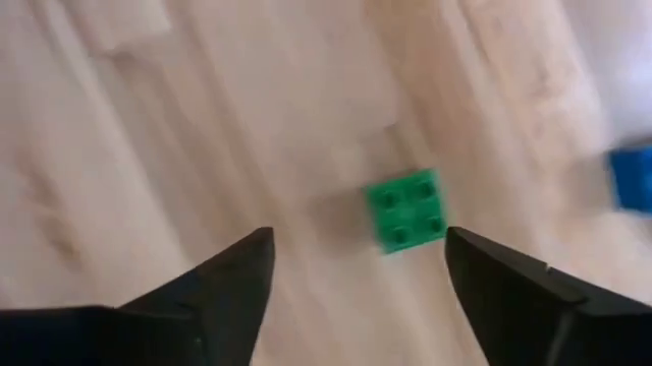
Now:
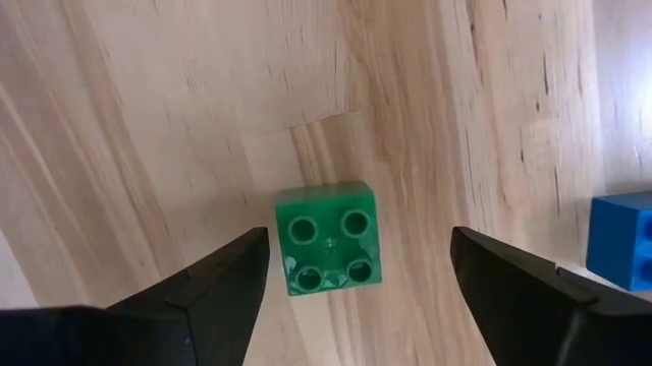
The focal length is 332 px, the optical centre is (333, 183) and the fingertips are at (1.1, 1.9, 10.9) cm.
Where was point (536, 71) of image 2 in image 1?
[532, 67]
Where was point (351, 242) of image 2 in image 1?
[424, 207]
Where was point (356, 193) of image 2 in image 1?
[419, 175]
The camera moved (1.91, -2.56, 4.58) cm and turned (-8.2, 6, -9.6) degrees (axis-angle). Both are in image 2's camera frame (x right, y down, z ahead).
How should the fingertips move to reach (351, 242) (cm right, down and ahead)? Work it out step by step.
In image 1: (424, 207)
Lens distortion: small
Corrected for the turn = (424, 207) rotated by (8.2, -6, 9.6) degrees = (386, 171)
Shift in y = 171 - 242 = -71 px
Pixels from centre = 171 - 183 = -12 px
Depth = (focal length · move down - pixels from centre · move ahead) / shift = (332 · (-2.56) - (-12) · 4.58) / (-71) = (-849.92 - (-54.96)) / (-71) = -794.96 / (-71) = 11.2 cm
Right of the camera = (x - centre x) · depth / focal length = (351 - 333) · 11.2 / 332 = 0.6 cm
Down from the camera = (y - centre y) · depth / focal length = (242 - 183) · 11.2 / 332 = 2.0 cm
Offset = (right, down, depth) - fingertips = (0.6, 2.0, 11.2) - (1.1, 1.9, 10.9) = (-0.5, 0.1, 0.3) cm
Between the fingers? yes
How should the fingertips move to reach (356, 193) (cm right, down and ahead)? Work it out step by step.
In image 1: (419, 175)
Lens distortion: small
Corrected for the turn = (419, 175) rotated by (8.2, -6, 9.6) degrees = (388, 139)
Shift in y = 139 - 193 = -54 px
Pixels from centre = 139 - 183 = -44 px
Depth = (focal length · move down - pixels from centre · move ahead) / shift = (332 · (-2.56) - (-44) · 4.58) / (-54) = (-849.92 - (-201.52)) / (-54) = -648.4 / (-54) = 12.0 cm
Right of the camera = (x - centre x) · depth / focal length = (356 - 333) · 12.0 / 332 = 0.8 cm
Down from the camera = (y - centre y) · depth / focal length = (193 - 183) · 12.0 / 332 = 0.4 cm
Offset = (right, down, depth) - fingertips = (0.8, 0.4, 12.0) - (1.1, 1.9, 10.9) = (-0.3, -1.5, 1.1) cm
Between the fingers? no
